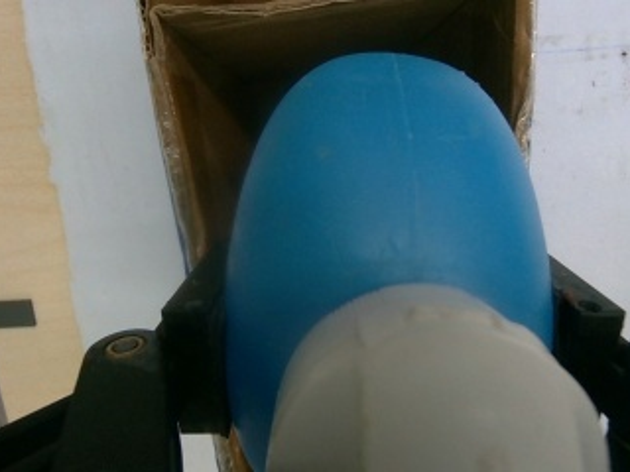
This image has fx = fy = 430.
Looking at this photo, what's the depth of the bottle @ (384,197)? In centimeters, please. 7.1 cm
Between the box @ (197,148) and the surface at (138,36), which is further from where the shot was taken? the surface at (138,36)
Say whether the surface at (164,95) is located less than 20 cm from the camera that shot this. yes
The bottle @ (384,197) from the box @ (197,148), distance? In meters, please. 0.079 m
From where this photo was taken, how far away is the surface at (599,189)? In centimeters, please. 28.0 cm
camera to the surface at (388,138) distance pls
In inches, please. 3.0 in
